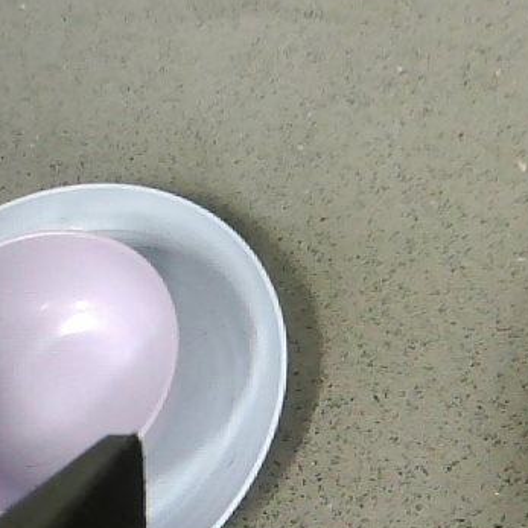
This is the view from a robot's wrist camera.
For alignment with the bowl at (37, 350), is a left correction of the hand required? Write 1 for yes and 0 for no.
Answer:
1
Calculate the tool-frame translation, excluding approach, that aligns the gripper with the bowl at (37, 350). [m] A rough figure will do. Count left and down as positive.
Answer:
0.16, 0.09
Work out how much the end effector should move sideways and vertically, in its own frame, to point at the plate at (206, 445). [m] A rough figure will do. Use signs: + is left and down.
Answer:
0.07, 0.12
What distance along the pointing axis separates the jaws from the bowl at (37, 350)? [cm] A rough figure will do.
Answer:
26
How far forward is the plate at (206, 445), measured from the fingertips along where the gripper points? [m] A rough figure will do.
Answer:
0.20
